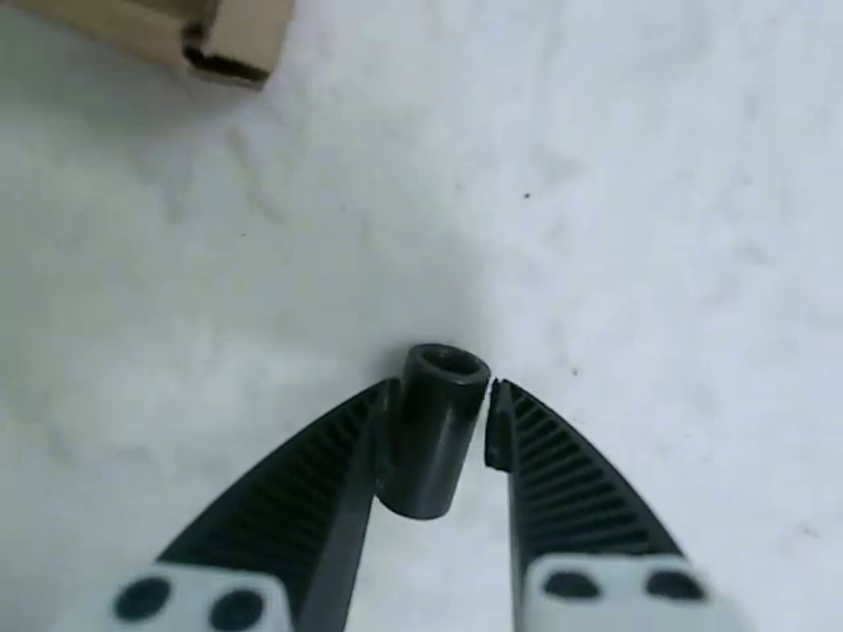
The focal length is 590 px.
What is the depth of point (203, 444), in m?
0.139
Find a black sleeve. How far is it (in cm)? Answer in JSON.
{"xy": [428, 454], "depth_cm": 12.1}
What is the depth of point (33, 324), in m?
0.132
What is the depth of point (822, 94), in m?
0.122
